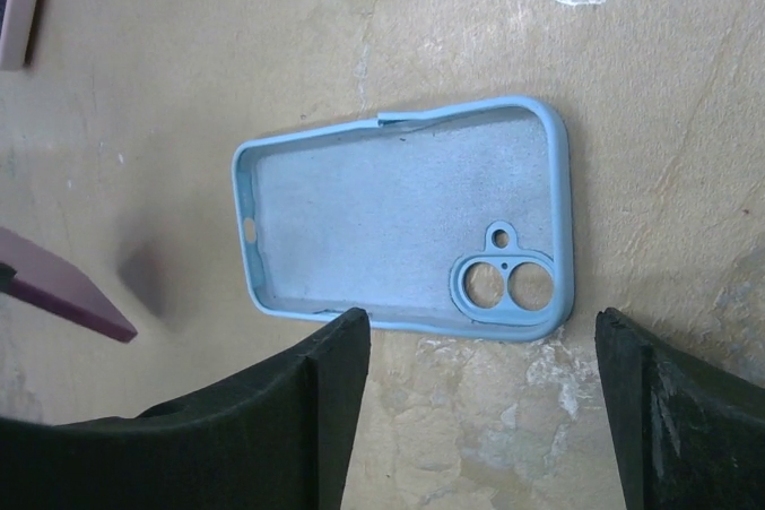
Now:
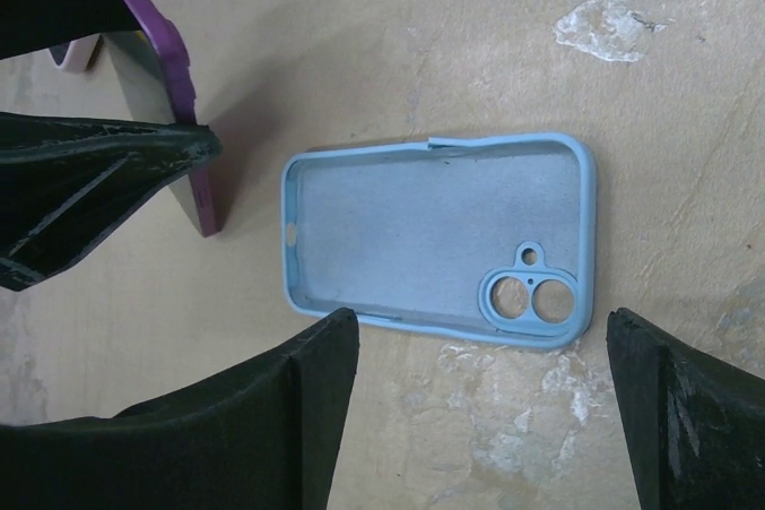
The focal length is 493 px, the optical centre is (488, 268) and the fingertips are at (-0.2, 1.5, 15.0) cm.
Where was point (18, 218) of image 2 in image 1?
out of view
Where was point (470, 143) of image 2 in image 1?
[425, 115]
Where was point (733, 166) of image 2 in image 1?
[724, 119]
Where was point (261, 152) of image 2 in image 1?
[207, 142]
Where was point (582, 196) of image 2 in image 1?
[552, 166]
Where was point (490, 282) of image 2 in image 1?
[462, 269]
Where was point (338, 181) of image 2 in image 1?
[292, 168]
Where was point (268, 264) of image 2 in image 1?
[228, 263]
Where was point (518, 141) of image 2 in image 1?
[476, 109]
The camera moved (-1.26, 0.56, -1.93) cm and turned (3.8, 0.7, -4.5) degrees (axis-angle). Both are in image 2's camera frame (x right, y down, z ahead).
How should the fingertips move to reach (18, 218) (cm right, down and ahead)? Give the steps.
Same point in image 1: out of view, so can't triangulate
Depth by eye ≈ 15.9 cm
Right of the camera ≈ -15.4 cm
Down from the camera ≈ -1.6 cm
Offset = (right, down, depth) - fingertips = (-15.4, -1.6, 15.9) - (-0.2, 1.5, 15.0) = (-15.2, -3.1, 0.9) cm
Would the fingertips close on that exact spot? no
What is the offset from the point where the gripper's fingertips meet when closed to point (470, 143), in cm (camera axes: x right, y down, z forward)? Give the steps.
Same point in image 1: (425, 115)
Lens distortion: small
Without the rotation = (425, 115) rotated by (-3.8, -0.7, 4.5) degrees = (431, 145)
Parallax in x = 431 - 470 = -39 px
Pixels from centre = 431 - 488 = -57 px
Depth = (focal length × move right - pixels from centre × move ahead) / parallax = (493 × (-1.26) - (-57) × (-1.93)) / (-39) = (-621.18 - 110.01) / (-39) = -731.19 / (-39) = 18.7 cm
Right of the camera = (x - centre x) × depth / focal length = (470 - 488) × 18.7 / 493 = -0.7 cm
Down from the camera = (y - centre y) × depth / focal length = (143 - 268) × 18.7 / 493 = -4.7 cm
Offset = (right, down, depth) - fingertips = (-0.7, -4.7, 18.7) - (-0.2, 1.5, 15.0) = (-0.5, -6.2, 3.7) cm
Would the fingertips close on that exact spot? no
